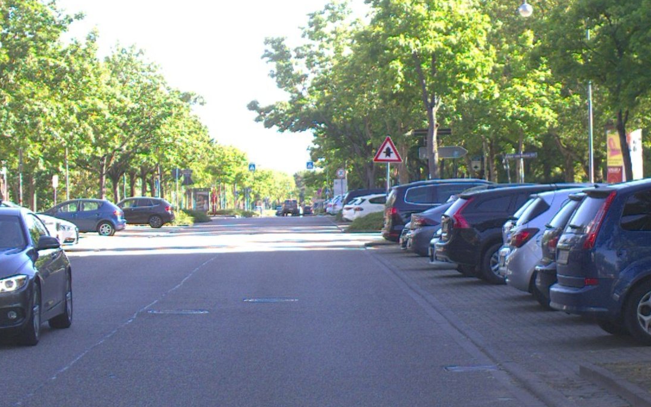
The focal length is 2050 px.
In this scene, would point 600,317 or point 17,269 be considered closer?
point 600,317

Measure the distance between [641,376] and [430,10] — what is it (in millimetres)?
43875

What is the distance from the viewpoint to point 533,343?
2029 centimetres

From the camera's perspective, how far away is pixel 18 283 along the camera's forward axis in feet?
67.8

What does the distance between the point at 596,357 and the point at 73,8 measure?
200 feet

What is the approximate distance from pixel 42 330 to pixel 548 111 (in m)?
59.7

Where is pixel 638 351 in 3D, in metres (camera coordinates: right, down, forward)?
(2.87, 1.35, 18.84)

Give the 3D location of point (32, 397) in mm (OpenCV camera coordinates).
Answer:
(-2196, 1444, 15382)

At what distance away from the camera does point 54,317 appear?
2080cm

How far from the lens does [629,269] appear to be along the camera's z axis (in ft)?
62.1

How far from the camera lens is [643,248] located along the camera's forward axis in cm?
1900

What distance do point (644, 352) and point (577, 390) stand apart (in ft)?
10.7

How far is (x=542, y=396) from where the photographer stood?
15.6 metres

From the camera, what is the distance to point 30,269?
20.5 m

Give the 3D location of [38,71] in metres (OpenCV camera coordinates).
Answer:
(-10.74, -4.92, 76.69)

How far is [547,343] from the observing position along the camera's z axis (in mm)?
20219

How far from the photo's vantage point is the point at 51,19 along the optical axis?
252 ft

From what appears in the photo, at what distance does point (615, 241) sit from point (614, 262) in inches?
7.7

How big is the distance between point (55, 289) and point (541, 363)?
539cm
